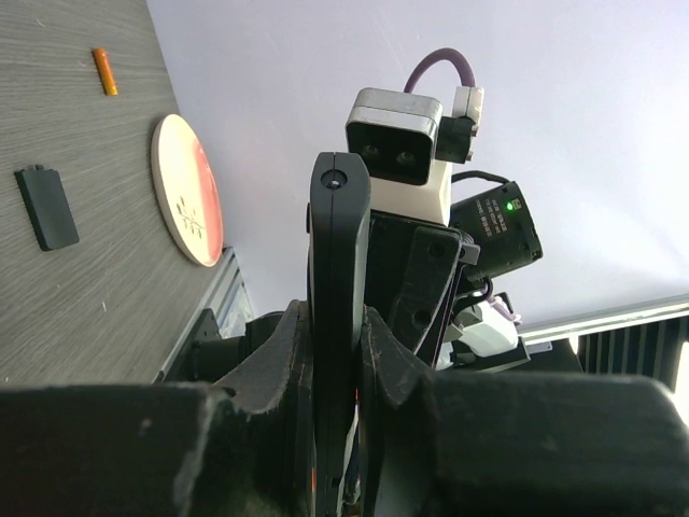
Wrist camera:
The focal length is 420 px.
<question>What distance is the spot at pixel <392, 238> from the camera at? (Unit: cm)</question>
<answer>Estimated at 21.3 centimetres.</answer>
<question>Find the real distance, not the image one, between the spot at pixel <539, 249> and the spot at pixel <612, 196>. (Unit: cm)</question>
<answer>Around 62.0 centimetres.</answer>
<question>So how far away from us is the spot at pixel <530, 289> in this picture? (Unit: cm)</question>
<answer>Close to 83.5 centimetres.</answer>
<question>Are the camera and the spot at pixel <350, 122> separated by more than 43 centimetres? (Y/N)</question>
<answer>N</answer>
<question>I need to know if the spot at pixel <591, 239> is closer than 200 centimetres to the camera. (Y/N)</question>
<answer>Y</answer>
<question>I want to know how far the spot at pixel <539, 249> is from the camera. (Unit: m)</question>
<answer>Approximately 0.270 metres.</answer>
